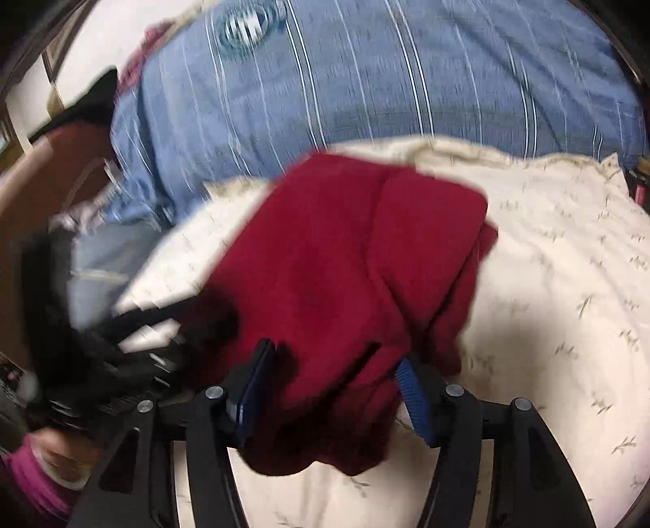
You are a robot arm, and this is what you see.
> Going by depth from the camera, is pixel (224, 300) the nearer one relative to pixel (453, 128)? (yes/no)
Yes
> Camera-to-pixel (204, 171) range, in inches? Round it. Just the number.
16
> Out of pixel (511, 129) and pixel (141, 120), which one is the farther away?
pixel (141, 120)
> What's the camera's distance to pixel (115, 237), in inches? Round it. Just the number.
16
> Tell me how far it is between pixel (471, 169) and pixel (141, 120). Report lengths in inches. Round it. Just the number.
27
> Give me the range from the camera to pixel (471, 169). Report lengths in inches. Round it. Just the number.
10
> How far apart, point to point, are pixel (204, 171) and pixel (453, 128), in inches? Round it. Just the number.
17
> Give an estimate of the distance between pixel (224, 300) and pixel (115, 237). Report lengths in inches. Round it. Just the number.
20
